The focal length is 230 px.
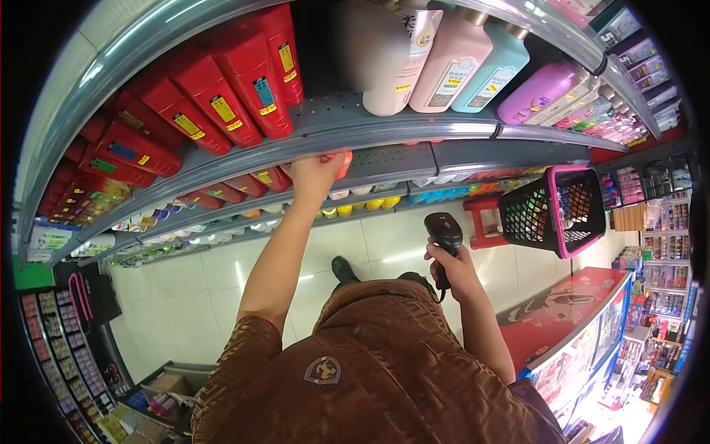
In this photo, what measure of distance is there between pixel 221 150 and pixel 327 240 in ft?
3.603

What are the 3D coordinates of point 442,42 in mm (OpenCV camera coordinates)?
(94, -218, 175)

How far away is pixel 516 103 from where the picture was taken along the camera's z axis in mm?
293

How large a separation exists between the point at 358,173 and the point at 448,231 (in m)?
0.373

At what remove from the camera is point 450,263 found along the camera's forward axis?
1.269 feet

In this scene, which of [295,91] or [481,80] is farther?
[295,91]

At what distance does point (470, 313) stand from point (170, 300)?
2018 millimetres

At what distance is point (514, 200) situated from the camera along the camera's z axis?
0.920 m

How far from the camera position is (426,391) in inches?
7.96

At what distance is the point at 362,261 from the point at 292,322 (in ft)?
2.102

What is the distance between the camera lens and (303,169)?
1.318ft

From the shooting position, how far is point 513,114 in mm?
318

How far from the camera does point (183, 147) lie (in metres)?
0.295

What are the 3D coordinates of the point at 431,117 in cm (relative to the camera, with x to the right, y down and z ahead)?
(12.4, -20.1, 33.8)

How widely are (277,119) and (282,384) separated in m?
0.331

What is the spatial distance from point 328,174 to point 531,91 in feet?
1.343

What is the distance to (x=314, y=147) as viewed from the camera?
0.374 m

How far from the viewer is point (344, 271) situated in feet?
4.547

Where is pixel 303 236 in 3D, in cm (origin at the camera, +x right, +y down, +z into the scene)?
(-9.9, 0.2, 39.9)
